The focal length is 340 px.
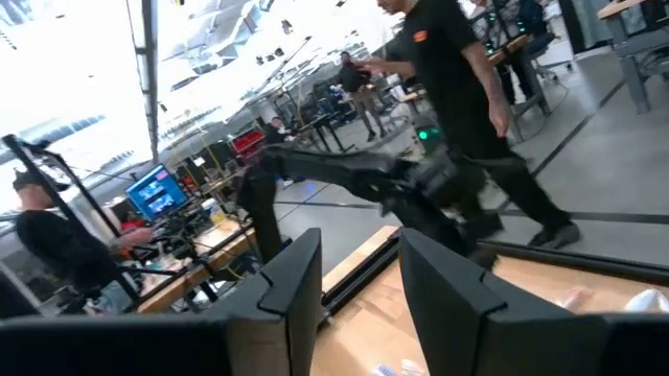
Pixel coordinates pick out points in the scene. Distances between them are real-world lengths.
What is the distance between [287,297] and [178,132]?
5398mm

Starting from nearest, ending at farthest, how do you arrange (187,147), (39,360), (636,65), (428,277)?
(39,360)
(428,277)
(636,65)
(187,147)

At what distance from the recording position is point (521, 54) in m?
3.353

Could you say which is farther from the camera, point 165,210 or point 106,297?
point 165,210

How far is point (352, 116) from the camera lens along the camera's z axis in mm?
5427

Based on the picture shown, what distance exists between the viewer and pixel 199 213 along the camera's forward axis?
2.788 meters

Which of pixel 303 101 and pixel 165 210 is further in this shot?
pixel 303 101

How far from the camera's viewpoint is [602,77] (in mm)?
3498

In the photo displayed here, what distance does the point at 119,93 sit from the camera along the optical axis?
4464 millimetres

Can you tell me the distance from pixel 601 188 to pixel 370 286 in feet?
6.431

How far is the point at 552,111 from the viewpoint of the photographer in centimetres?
343.5

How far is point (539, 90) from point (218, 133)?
13.670ft

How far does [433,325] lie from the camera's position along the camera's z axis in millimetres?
81

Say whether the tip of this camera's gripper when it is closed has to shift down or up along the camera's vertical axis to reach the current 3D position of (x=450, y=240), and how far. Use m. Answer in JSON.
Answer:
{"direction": "down", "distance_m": 0.059}

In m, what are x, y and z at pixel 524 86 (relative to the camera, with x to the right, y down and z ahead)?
(1.964, -1.018, 3.466)

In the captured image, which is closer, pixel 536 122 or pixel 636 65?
pixel 636 65

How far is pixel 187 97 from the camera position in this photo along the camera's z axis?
4.938 m

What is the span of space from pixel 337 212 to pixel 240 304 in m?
4.101

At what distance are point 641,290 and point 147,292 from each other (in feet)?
6.826

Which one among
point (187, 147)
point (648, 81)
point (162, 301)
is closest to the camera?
point (162, 301)

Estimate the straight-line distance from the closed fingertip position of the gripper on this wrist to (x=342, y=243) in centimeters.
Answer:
321.3

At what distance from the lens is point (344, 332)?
710mm

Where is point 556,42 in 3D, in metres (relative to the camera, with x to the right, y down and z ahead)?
(2.886, -1.845, 4.345)

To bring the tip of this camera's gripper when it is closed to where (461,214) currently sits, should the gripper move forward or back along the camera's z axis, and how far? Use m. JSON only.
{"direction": "forward", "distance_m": 0.386}

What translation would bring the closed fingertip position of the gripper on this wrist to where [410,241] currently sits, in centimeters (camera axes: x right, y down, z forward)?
(1.2, -0.2, -1.2)

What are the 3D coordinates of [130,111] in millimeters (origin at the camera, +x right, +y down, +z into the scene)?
(-2810, -1028, 4684)

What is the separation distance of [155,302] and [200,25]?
156.06 inches
